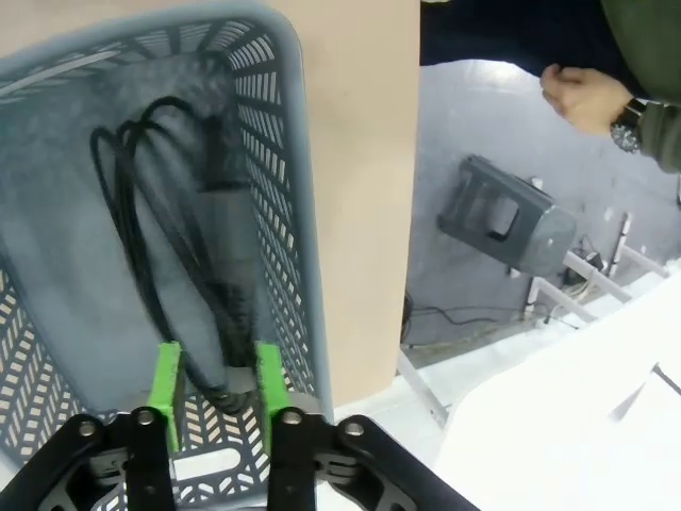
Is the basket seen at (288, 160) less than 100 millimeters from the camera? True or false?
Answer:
false
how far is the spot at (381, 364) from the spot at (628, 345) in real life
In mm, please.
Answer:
831
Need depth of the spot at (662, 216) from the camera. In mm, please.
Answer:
1987
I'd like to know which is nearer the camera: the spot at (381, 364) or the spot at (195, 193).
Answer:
spot at (195, 193)
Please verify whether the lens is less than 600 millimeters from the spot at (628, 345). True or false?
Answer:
false
